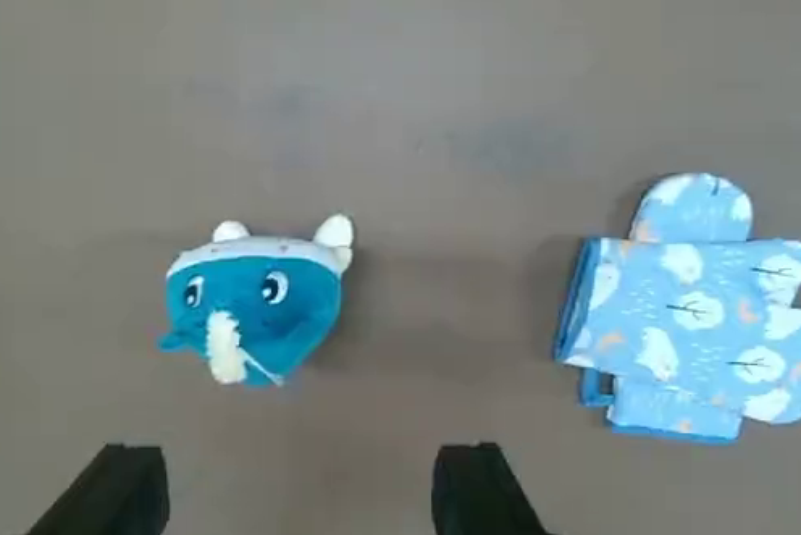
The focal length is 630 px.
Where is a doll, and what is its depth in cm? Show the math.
Position in the image: (252, 299)
Endpoints: (165, 292), (340, 302)
Apparent span = √((340 − 165)² + (302 − 292)²) = 175 px
Real span ≈ 13.6 cm
Distance = focal length × real span ÷ apparent span = 630 × 13.6 ÷ 175 = 49.0 cm
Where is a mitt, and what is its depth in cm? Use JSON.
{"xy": [695, 337], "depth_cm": 59.5}
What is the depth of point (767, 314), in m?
0.579
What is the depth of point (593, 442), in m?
0.648
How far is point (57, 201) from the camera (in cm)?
62.9
